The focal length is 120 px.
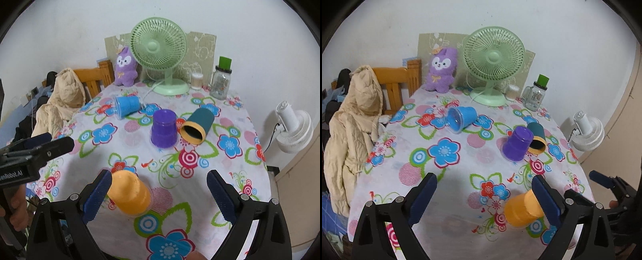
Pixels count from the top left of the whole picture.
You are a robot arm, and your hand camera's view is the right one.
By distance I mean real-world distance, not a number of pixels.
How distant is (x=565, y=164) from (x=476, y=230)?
1.160 feet

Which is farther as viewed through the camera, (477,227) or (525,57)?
(525,57)

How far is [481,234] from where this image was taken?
18.0 centimetres

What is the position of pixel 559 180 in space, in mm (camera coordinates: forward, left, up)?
(303, -229, -122)

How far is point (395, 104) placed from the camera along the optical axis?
1.950ft

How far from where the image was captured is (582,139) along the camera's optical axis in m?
0.64

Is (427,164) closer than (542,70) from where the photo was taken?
Yes

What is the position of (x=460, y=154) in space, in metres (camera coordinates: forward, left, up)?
(0.306, 0.057, -0.037)

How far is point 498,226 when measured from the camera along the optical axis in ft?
0.65

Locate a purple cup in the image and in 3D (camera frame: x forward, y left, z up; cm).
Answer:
(517, 144), at (28.8, -8.2, -1.0)

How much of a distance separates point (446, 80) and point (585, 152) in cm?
147.7

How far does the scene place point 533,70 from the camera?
21.85 inches

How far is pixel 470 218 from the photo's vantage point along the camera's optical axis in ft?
0.66

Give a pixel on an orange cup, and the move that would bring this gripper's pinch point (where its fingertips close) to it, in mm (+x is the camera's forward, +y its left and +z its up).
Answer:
(522, 211), offset (37, -63, -81)

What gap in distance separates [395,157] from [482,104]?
392mm

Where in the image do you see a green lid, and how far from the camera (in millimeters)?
[542, 80], 474 millimeters

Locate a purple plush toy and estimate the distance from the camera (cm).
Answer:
[441, 69], 45.3 cm

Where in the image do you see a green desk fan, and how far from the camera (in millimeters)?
(493,64), 351 millimeters

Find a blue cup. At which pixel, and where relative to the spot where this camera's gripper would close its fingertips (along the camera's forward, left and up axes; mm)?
(461, 119), offset (182, 57, 88)

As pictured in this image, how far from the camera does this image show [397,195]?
7.49 inches

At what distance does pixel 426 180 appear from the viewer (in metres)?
0.09

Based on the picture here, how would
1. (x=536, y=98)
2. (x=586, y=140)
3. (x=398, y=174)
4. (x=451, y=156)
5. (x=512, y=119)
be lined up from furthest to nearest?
(x=586, y=140), (x=536, y=98), (x=512, y=119), (x=451, y=156), (x=398, y=174)

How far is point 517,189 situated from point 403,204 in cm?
25.4
